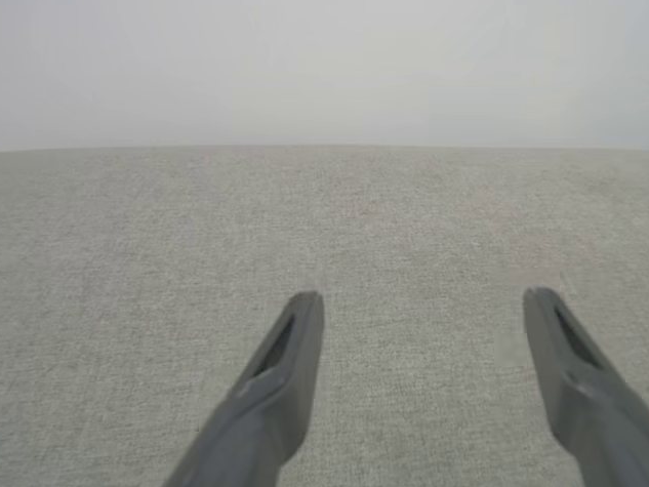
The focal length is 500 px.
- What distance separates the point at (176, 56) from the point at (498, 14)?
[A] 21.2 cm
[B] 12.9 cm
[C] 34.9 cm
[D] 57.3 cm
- C
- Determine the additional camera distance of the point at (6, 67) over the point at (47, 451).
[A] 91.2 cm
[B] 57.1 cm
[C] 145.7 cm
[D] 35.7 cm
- D
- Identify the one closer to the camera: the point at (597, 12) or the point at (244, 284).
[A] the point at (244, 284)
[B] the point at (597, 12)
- A
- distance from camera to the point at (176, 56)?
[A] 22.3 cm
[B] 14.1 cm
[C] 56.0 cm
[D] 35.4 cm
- C
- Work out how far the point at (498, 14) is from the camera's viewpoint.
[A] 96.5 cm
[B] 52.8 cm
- B
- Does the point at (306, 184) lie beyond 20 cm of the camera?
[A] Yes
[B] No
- A
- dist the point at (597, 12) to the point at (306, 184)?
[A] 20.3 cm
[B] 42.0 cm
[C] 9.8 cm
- B
